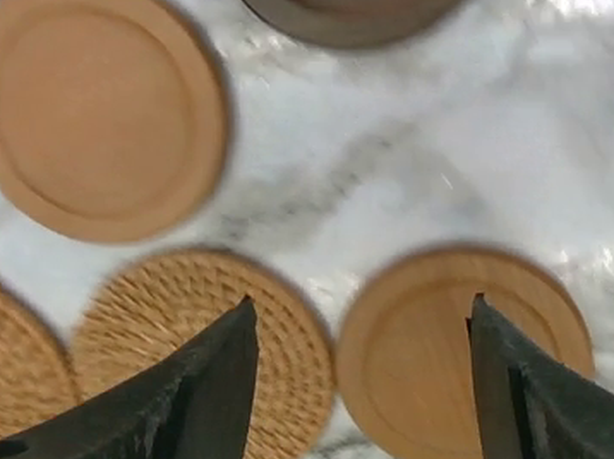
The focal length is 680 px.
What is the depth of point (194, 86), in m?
0.213
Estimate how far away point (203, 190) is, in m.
0.224
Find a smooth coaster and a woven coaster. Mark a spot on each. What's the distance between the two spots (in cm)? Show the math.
Smooth coaster: at (403, 348), depth ≈ 23.7 cm
Woven coaster: at (167, 297), depth ≈ 23.9 cm
Gap in the image plane ≈ 8.6 cm
Depth gap = 23.9 − 23.7 = 0.2 cm
Distance = √(gap in the image plane² + depth gap²) = √(8.6² + 0.2²) = 8.6 cm
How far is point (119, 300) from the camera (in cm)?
24.1
